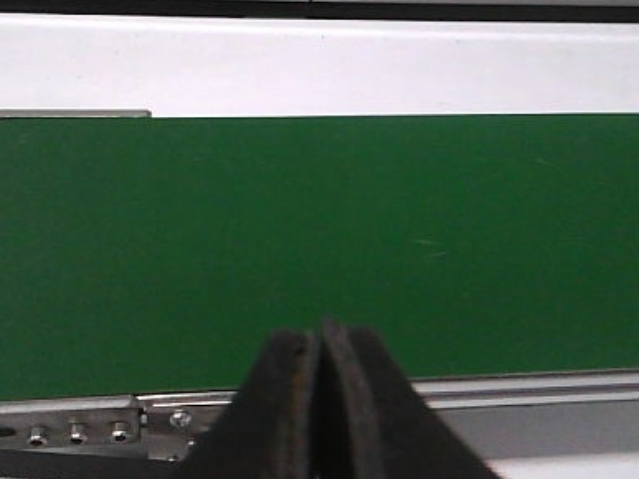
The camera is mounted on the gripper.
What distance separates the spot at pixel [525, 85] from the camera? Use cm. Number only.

54

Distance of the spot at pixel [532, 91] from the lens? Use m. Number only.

0.54

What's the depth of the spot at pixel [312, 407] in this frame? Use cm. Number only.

9

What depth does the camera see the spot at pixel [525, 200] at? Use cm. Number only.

38

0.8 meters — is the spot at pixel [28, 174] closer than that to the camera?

Yes

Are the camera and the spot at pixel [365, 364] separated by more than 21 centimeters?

No

